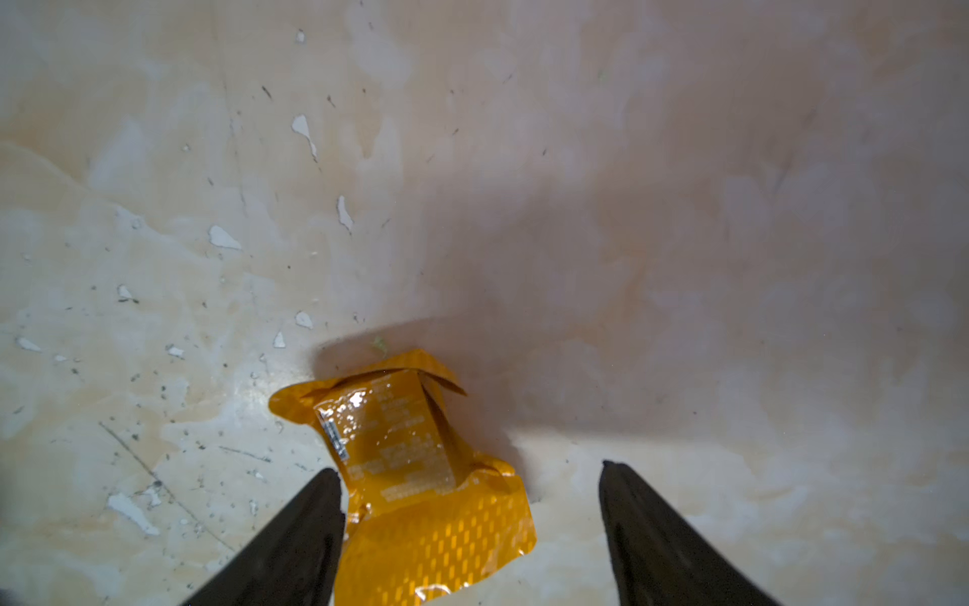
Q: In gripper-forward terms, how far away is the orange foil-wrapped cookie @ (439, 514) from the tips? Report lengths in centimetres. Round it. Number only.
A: 1
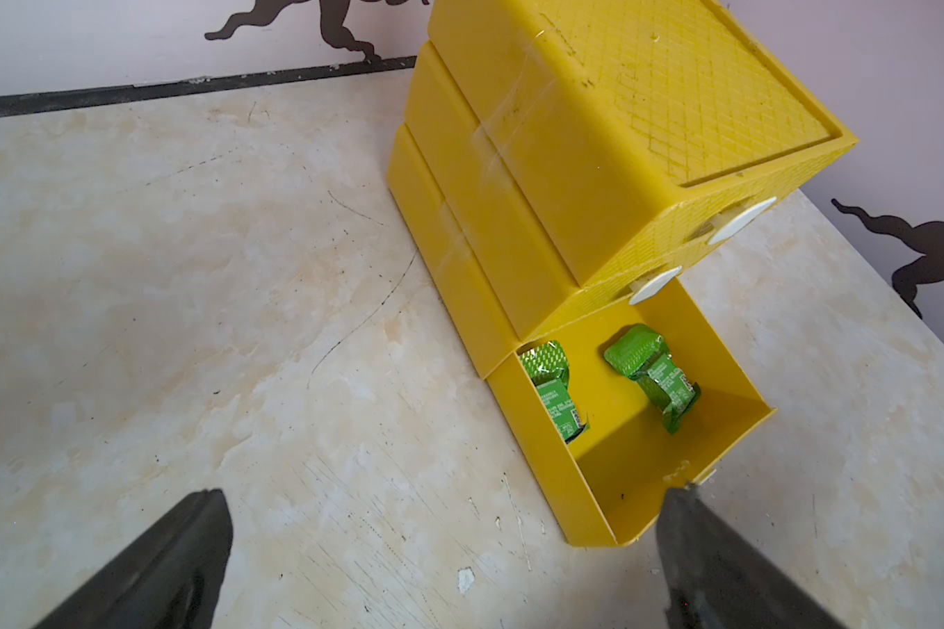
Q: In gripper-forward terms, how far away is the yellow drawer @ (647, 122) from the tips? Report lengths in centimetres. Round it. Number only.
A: 17
